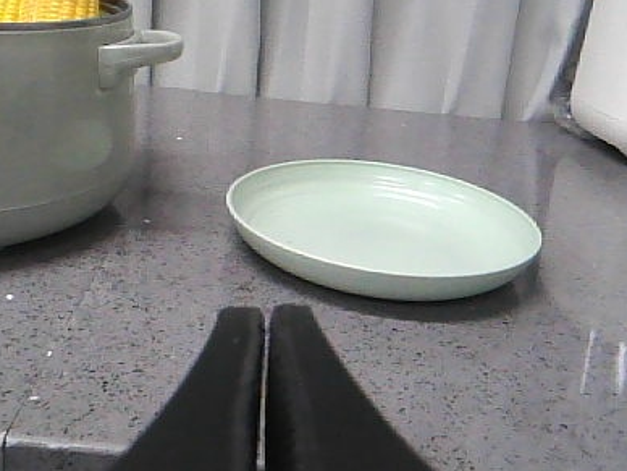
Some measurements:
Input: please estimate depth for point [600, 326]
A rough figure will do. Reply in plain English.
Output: The camera's distance to point [600, 326] comes out to 465 millimetres.
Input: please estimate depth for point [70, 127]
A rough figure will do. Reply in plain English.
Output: The camera's distance to point [70, 127] comes out to 436 millimetres.
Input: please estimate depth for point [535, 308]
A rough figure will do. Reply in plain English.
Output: The camera's distance to point [535, 308] comes out to 475 millimetres.
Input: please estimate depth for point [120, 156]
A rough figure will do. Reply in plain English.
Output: The camera's distance to point [120, 156] comes out to 490 millimetres.
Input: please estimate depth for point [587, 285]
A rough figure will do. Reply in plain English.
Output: The camera's distance to point [587, 285] comes out to 515 millimetres.
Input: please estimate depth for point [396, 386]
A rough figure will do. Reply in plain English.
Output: The camera's distance to point [396, 386] comes out to 383 millimetres.
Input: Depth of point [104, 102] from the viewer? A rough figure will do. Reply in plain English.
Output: The camera depth at point [104, 102] is 459 millimetres.
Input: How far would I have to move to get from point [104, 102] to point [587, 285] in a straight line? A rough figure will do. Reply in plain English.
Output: The vector from point [104, 102] to point [587, 285] has a length of 317 millimetres.
